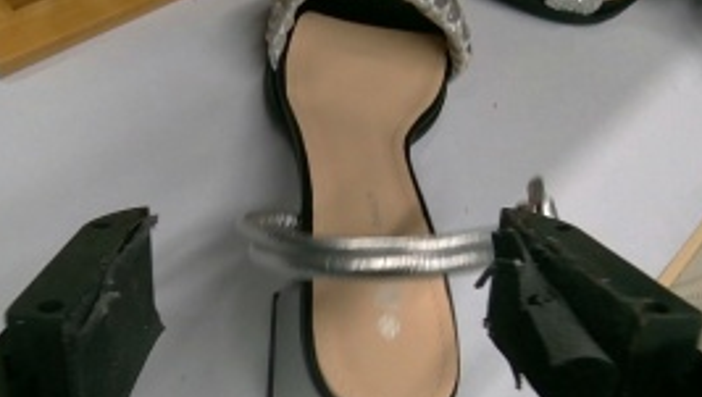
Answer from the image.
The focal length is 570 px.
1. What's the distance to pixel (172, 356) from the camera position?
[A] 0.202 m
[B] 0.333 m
A
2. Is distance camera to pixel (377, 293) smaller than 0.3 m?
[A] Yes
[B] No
A
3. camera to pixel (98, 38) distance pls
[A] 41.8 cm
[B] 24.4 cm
B
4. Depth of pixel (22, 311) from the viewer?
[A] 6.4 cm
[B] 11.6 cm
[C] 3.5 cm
A
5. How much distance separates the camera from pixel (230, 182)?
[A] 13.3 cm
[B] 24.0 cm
B
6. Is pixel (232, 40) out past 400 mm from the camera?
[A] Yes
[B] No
B
